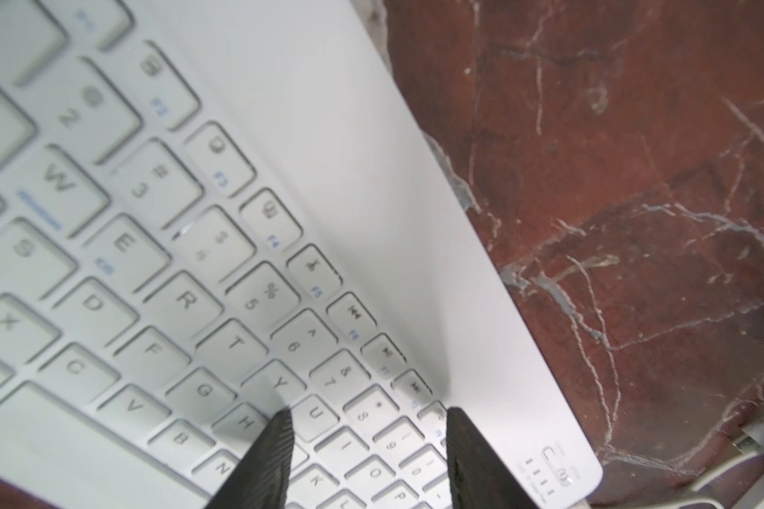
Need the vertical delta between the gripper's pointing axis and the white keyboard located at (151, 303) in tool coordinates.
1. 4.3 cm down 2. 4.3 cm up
2
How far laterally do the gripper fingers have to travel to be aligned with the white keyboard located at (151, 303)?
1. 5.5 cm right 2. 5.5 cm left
2
